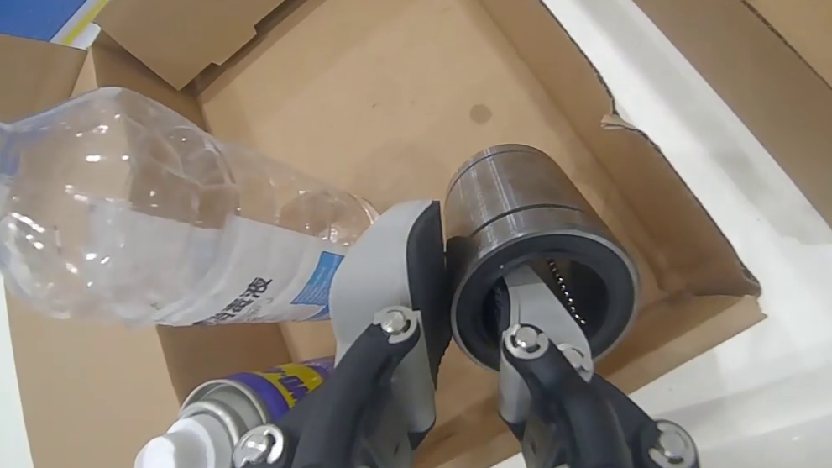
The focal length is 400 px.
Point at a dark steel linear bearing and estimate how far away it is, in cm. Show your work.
Location: (536, 228)
Edges: (446, 261), (623, 247)
Apparent size = sqrt((623 - 446)^2 + (261 - 247)^2) = 178 px
Physical size: about 5.1 cm
Distance from the camera = focal length * physical size / apparent size = 400 * 5.1 / 178 = 11.5 cm
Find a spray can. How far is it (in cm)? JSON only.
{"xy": [217, 421], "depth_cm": 11.8}
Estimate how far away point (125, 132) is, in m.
0.096
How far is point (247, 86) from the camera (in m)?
0.278
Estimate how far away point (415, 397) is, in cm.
9.6
